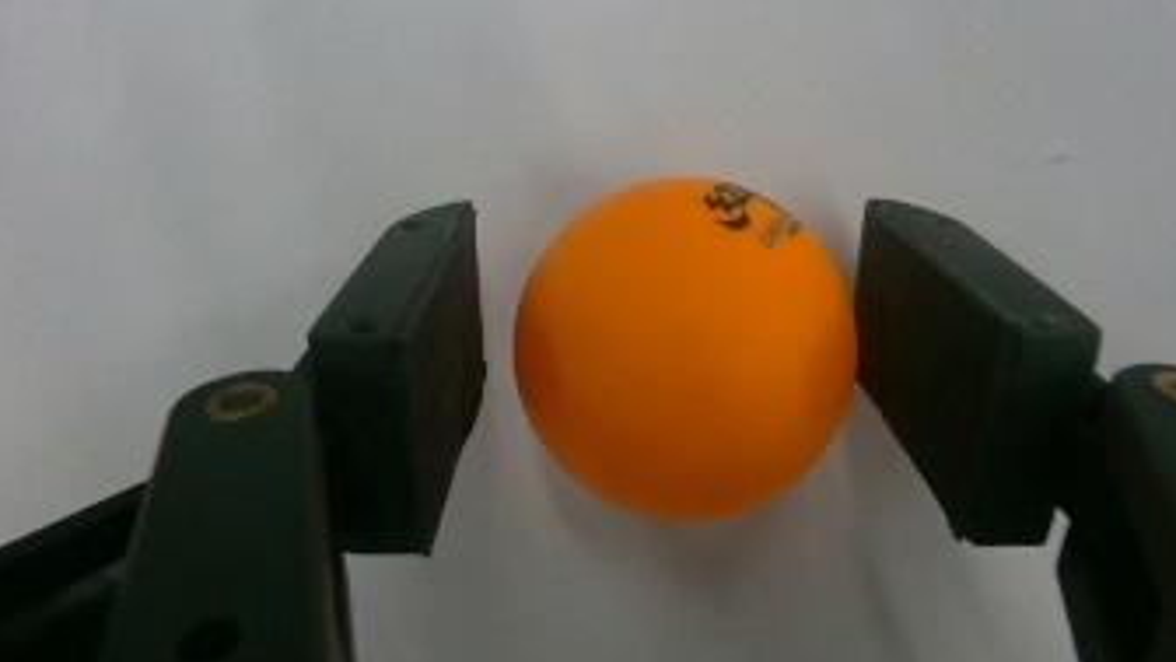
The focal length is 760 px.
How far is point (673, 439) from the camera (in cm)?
7.7
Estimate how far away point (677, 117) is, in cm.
11.7
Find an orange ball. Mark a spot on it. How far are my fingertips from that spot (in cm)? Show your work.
Where the fingertips would meet: pixel (674, 320), depth ≈ 11.2 cm
Orange ball: pixel (684, 352), depth ≈ 7.7 cm
Forward = object depth - fingertip depth = 7.7 - 11.2 = -3.5 cm
Right of the fingertips ≈ -0.2 cm
Down from the fingertips ≈ 0.1 cm
Distance = √(forward² + right² + down²) = √((-3.5)² + (-0.2)² + 0.1²) = 3.5 cm
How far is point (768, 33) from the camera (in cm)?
11.8
